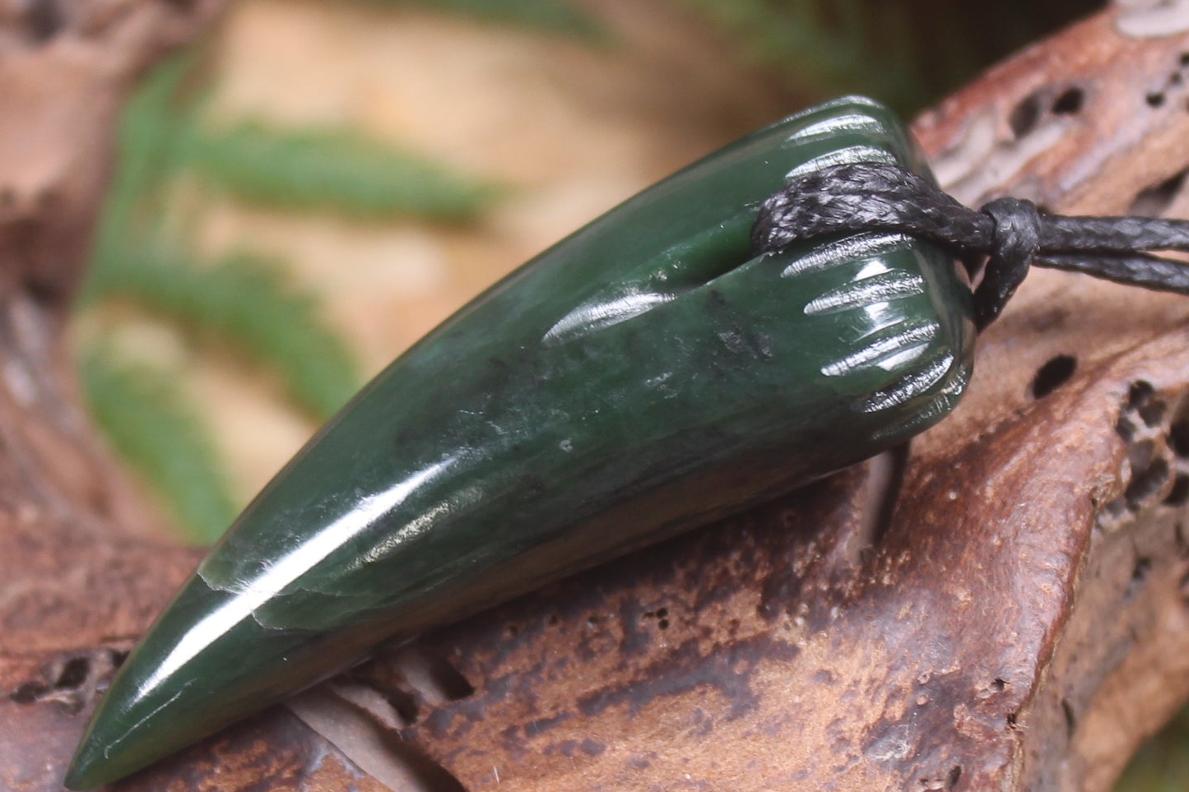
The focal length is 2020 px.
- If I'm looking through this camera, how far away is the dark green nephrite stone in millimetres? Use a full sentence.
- From where the picture was taken, the dark green nephrite stone is about 91 millimetres away.
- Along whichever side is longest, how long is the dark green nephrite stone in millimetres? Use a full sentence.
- In the real world, the longest dimension of the dark green nephrite stone is about 48 millimetres.
